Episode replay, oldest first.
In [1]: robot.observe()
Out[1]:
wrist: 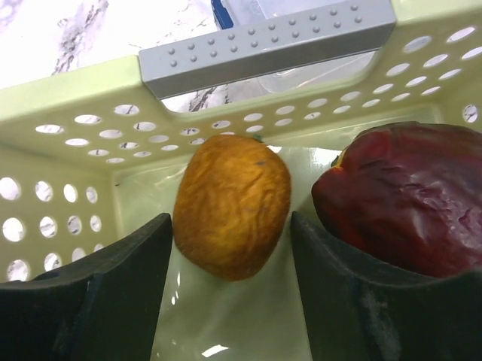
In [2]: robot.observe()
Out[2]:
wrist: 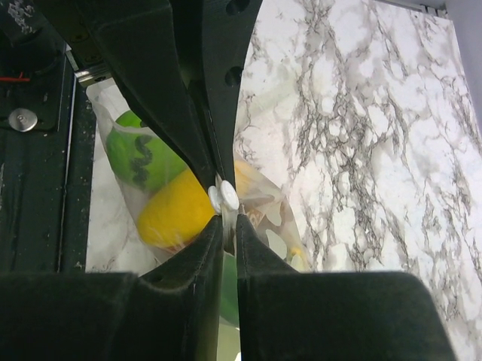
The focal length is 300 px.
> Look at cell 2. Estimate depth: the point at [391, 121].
About 53.1 cm from the camera.
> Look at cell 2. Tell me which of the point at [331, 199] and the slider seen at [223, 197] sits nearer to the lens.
The slider seen at [223, 197], by the look of it.
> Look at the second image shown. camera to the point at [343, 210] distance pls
46.0 cm from the camera.
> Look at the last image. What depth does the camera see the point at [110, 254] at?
Somewhere near 35.2 cm.
